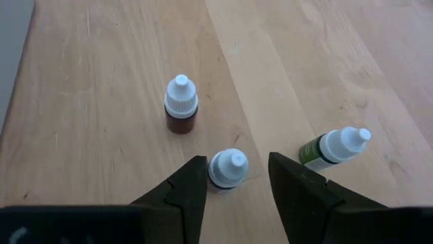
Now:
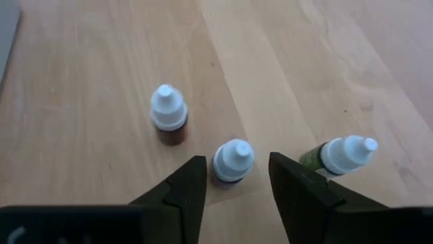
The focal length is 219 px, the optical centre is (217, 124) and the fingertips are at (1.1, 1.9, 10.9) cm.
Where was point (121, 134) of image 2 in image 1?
[132, 121]
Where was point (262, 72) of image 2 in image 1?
[264, 68]
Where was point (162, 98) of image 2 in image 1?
[178, 87]
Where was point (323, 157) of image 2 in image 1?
[322, 146]
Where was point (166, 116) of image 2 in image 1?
[181, 103]
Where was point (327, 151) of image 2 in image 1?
[325, 141]
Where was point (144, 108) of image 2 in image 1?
[153, 97]
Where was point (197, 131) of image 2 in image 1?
[203, 122]
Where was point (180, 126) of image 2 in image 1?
[191, 114]
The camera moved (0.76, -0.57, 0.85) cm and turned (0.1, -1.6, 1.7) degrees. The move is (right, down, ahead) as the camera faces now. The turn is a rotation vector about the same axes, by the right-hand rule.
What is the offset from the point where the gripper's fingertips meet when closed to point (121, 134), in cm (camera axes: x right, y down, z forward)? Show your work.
Same point in image 1: (132, 121)
Lens distortion: small
Without the rotation = (132, 121) rotated by (-0.1, 1.6, -1.7) degrees = (139, 124)
Disparity in x = 139 - 121 = 18 px
Pixels from centre = 139 - 217 = -78 px
Depth = (focal length * move right - pixels from centre * move ahead) / disparity = (219 * 0.76 - (-78) * 0.85) / 18 = (166.44 - (-66.3)) / 18 = 232.74 / 18 = 12.9 cm
Right of the camera = (x - centre x) * depth / focal length = (121 - 217) * 12.9 / 219 = -5.7 cm
Down from the camera = (y - centre y) * depth / focal length = (134 - 124) * 12.9 / 219 = 0.6 cm
Offset = (right, down, depth) - fingertips = (-5.7, 0.6, 12.9) - (1.1, 1.9, 10.9) = (-6.8, -1.3, 2.0) cm
Between the fingers? no
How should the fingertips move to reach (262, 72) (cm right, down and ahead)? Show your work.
Same point in image 1: (264, 68)
Lens distortion: small
Without the rotation = (264, 68) rotated by (-0.1, 1.6, -1.7) degrees = (269, 67)
Disparity in x = 269 - 262 = 7 px, too small to triangulate
Estimated depth: about 16.1 cm
Right of the camera = (x - centre x) * depth / focal length = (262 - 217) * 16.1 / 219 = 3.3 cm
Down from the camera = (y - centre y) * depth / focal length = (72 - 124) * 16.1 / 219 = -3.8 cm
Offset = (right, down, depth) - fingertips = (3.3, -3.8, 16.1) - (1.1, 1.9, 10.9) = (2.2, -5.7, 5.2) cm
Between the fingers? no
